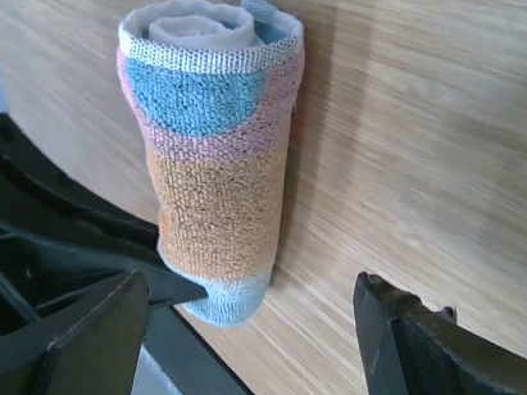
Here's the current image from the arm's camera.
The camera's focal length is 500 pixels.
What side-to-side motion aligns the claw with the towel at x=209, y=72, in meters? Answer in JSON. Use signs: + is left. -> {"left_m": 0.012}
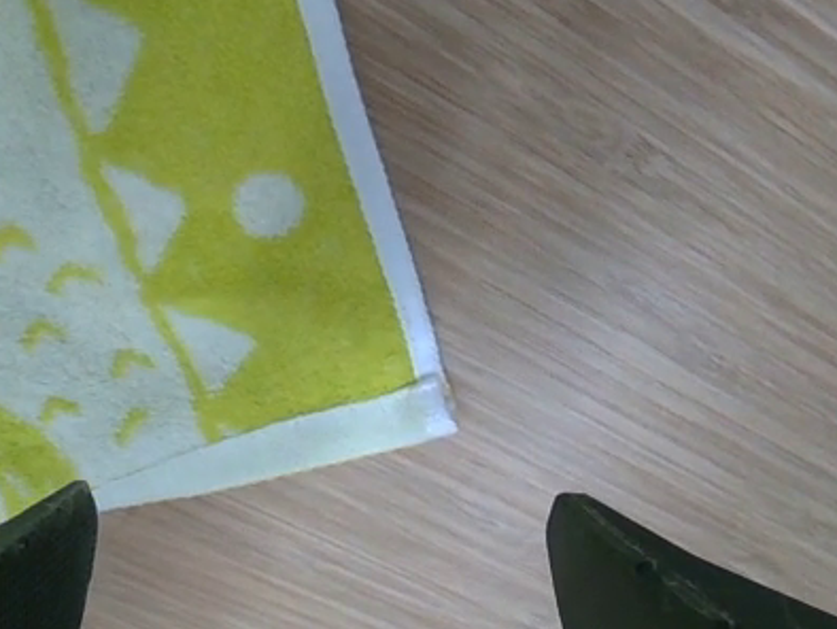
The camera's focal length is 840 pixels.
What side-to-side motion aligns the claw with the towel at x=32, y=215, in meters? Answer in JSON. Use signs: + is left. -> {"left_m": 0.063}
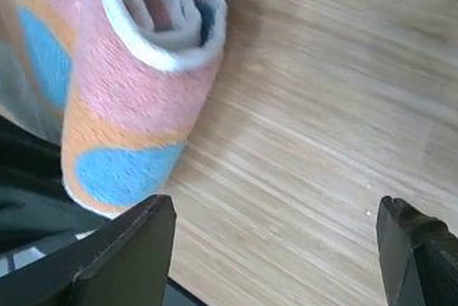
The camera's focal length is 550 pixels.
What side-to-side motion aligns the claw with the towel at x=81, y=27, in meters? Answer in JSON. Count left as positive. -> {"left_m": 0.060}
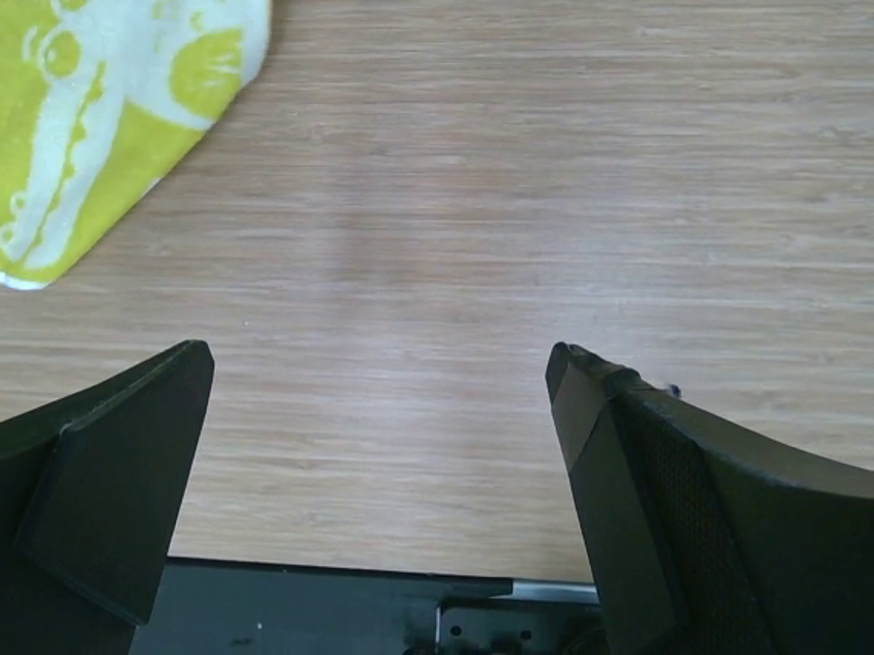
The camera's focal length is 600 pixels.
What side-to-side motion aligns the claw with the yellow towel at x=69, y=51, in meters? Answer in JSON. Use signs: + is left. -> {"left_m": 0.177}
